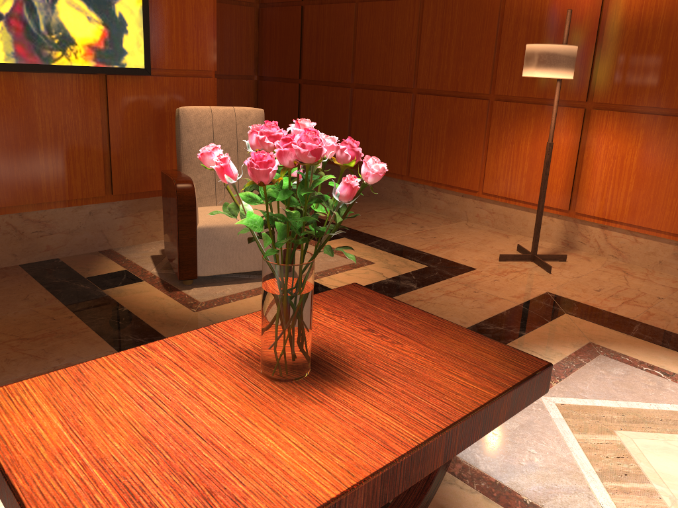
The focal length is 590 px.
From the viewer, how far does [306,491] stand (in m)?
1.01

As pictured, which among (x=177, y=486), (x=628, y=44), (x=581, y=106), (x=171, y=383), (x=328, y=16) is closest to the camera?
(x=177, y=486)

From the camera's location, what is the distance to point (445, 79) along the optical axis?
5011 millimetres

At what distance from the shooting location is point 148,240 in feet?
13.3

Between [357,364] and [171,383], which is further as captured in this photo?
[357,364]

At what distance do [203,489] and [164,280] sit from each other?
253 centimetres

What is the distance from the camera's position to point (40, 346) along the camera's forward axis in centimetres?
256

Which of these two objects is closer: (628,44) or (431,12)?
(628,44)

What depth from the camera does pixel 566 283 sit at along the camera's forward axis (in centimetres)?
370

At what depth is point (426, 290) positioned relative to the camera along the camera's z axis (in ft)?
11.3

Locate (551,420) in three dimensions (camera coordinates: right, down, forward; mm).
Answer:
(801, 715, 2208)

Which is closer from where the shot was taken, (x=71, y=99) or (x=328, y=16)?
(x=71, y=99)

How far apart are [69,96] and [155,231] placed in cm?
106

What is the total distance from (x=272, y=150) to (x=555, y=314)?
2.44m

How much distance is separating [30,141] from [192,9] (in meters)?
1.33

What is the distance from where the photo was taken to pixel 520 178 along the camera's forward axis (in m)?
4.64

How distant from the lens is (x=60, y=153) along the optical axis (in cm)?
350

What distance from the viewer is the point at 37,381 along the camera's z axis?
1300 millimetres

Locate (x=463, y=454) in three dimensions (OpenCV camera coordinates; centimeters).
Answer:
(42, 76, 198)

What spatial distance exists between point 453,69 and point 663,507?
384 cm

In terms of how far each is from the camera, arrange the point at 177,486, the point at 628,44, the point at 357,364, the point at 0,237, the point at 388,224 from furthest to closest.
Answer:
the point at 388,224
the point at 628,44
the point at 0,237
the point at 357,364
the point at 177,486

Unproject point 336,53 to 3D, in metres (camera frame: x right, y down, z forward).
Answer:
(-0.02, -1.79, 5.91)

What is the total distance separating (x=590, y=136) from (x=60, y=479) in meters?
4.06
